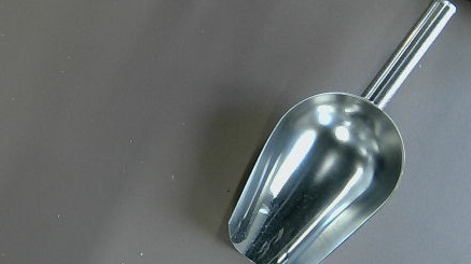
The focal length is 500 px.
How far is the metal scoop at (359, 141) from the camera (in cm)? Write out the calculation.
True size ≈ 8.6 cm
Edges: (314, 96), (398, 180)
Apparent size = √((398 - 314)² + (180 - 96)²) = 119 px
Depth = focal length · true size / apparent size = 500 · 8.6 / 119 = 36.1 cm
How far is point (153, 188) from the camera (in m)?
0.39
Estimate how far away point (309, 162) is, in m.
0.38
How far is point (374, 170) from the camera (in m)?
0.37
